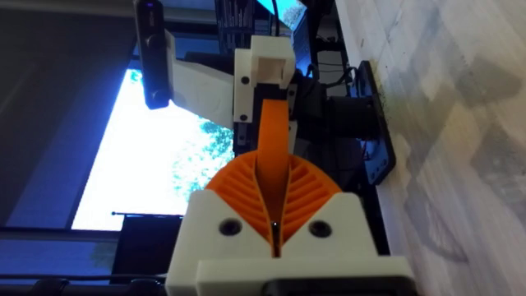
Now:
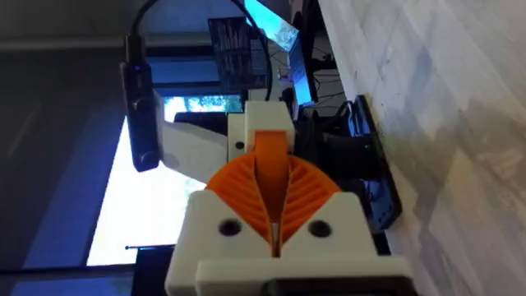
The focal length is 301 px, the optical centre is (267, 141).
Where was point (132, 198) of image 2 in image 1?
[122, 168]
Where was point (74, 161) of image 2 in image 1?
[65, 126]
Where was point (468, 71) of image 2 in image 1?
[476, 17]
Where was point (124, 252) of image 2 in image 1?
[110, 218]
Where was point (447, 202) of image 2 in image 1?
[441, 146]
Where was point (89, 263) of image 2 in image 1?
[74, 226]
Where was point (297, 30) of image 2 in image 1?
[304, 8]
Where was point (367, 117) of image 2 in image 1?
[370, 80]
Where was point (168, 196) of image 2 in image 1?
[159, 169]
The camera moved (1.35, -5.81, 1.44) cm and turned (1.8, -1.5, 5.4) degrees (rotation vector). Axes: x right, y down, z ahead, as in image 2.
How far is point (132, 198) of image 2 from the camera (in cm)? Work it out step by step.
Same point in image 1: (122, 168)
Lens distortion: small
Without the rotation = (122, 168) rotated by (-1.8, 1.5, -5.4) degrees = (135, 190)
Disparity in y = 190 - 198 = -8 px, too small to triangulate
Depth by eye ≈ 231.8 cm
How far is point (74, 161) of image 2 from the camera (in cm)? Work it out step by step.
Same point in image 1: (65, 126)
Lens distortion: small
Without the rotation = (65, 126) rotated by (-1.8, 1.5, -5.4) degrees = (76, 154)
Disparity in y = 154 - 161 = -7 px, too small to triangulate
Depth by eye ≈ 240.0 cm
